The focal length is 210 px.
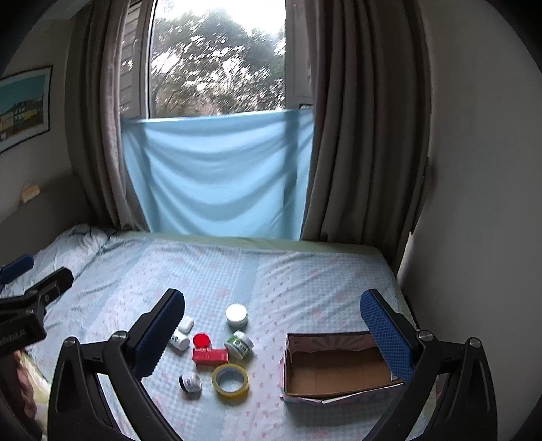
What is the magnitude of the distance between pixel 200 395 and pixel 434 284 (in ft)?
3.067

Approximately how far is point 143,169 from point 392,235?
152.4cm

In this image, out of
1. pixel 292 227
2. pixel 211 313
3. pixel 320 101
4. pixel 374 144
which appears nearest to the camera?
pixel 211 313

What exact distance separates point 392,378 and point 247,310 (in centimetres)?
51.6

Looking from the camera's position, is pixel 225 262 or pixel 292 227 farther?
pixel 292 227

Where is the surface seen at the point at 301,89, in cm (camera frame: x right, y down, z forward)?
(15.1, -72.0, 86.3)

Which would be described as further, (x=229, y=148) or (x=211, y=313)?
(x=229, y=148)

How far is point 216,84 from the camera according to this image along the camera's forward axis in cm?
90.2

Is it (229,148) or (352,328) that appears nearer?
(352,328)

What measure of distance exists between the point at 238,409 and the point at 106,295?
0.712 meters

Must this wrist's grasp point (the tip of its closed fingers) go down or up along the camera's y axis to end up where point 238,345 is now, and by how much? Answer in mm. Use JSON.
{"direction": "down", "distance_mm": 270}

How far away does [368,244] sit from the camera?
40.53 inches

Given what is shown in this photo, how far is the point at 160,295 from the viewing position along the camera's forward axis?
0.697m

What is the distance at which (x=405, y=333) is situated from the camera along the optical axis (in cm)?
6.7

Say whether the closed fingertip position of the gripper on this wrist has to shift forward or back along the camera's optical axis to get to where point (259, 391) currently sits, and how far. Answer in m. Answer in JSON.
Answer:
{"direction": "forward", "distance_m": 0.297}

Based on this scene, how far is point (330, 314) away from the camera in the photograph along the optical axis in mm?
635

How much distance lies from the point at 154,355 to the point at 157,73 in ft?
4.753

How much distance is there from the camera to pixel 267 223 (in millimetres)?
1244

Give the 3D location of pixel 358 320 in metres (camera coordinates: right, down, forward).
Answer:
(0.287, 0.294, 0.600)

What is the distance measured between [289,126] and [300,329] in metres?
0.917

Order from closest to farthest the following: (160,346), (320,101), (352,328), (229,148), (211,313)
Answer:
(160,346)
(352,328)
(211,313)
(320,101)
(229,148)

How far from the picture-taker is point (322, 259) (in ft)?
2.877

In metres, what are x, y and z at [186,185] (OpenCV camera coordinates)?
(-0.519, -0.279, 1.170)

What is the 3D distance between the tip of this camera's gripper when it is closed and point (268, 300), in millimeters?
612

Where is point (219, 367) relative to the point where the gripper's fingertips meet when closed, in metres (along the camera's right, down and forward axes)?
(-0.141, 0.324, 0.326)

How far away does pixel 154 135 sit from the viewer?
3.356 ft

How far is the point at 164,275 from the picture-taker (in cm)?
79.7
